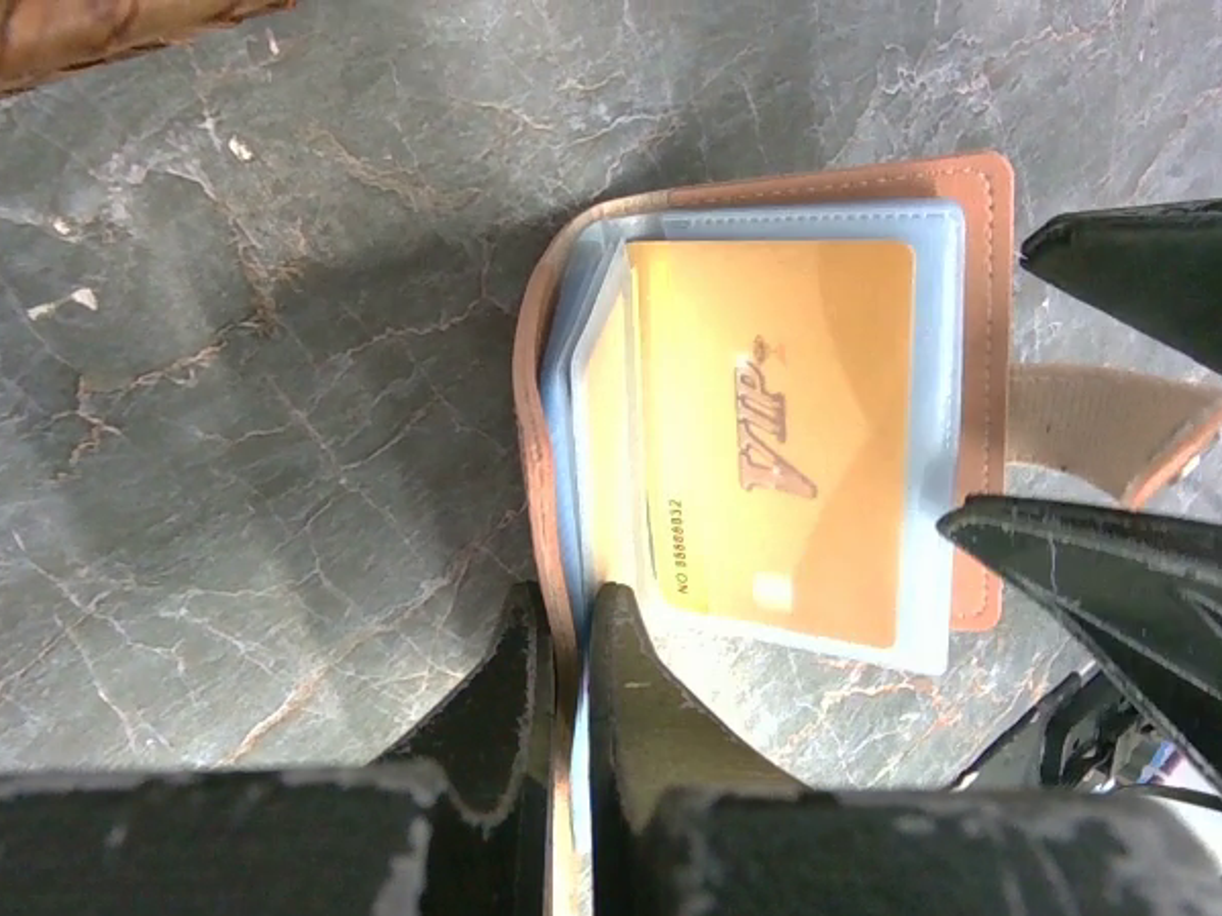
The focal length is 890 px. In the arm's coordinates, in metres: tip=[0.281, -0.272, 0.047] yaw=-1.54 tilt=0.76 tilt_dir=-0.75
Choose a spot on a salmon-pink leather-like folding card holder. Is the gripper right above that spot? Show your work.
Salmon-pink leather-like folding card holder: at (990, 307)
Where the gripper would land: (471, 528)
Gap right in the picture ~ 0.062 m
Gap up in the picture ~ 0.047 m
Picture right, in the arm's axes = (cos(yaw), sin(yaw)) = (cos(-1.54), sin(-1.54)) = (0.031, -1.000)
Picture up, in the arm's axes = (-sin(yaw), cos(yaw)) = (1.000, 0.031)
Move = gap right * picture right + gap up * picture up = 0.062 * (0.031, -1.000) + 0.047 * (1.000, 0.031) = (0.049, -0.061) m
Goal = tip + move = (0.281, -0.272) + (0.049, -0.061) = (0.330, -0.333) m
Length of the move = sqrt(0.049**2 + (-0.061)**2) = 0.078 m
Lined up (within 0.02 m)? 0.078 >= 0.02, so no
